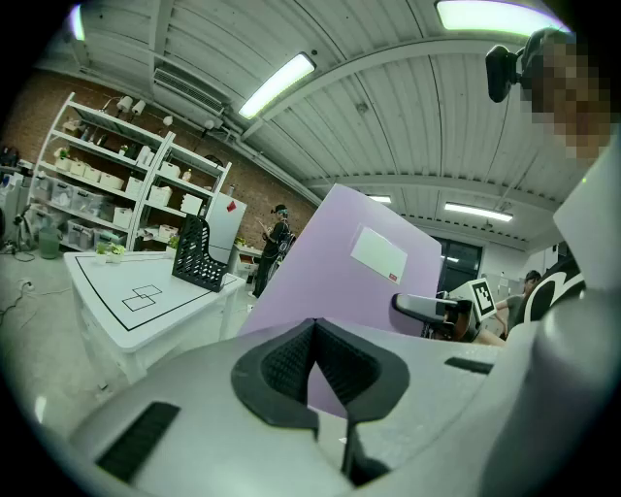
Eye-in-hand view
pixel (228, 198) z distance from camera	217cm
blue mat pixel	not in this picture
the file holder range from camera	60cm
